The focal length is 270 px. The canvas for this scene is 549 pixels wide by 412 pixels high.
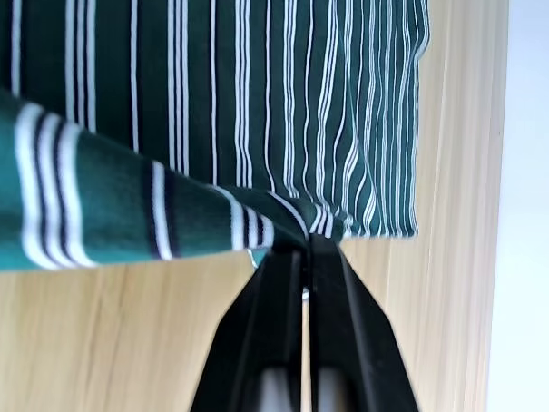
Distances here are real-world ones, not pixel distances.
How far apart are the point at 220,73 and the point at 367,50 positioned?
0.171 metres

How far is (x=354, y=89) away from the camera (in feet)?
0.830

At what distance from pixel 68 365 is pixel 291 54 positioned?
214 mm

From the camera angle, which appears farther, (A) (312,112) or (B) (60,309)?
(A) (312,112)

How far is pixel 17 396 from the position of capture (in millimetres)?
102

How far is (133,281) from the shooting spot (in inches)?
5.05

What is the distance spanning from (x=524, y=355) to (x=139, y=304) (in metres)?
0.694

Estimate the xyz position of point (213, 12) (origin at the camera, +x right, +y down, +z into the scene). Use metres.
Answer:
(-0.032, -0.100, 0.149)

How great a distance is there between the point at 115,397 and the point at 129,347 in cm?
2.3

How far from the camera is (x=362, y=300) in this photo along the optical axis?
0.064 m

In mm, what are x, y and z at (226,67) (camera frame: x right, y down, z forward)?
(-26, -76, 157)

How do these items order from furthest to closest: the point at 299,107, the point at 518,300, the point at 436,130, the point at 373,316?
1. the point at 518,300
2. the point at 436,130
3. the point at 299,107
4. the point at 373,316

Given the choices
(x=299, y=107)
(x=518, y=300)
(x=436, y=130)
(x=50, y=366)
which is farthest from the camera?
(x=518, y=300)

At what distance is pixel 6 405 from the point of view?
0.099 metres

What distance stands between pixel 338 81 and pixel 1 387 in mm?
269

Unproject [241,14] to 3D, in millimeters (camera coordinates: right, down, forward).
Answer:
(-18, -108, 162)

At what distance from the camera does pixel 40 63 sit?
0.371 feet

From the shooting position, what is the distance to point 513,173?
579 millimetres

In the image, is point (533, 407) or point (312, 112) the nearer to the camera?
point (312, 112)

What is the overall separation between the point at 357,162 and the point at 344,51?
0.093 metres

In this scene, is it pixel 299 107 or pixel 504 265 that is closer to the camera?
pixel 299 107

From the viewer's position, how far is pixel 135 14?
5.06 inches

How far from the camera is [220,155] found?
0.154 metres
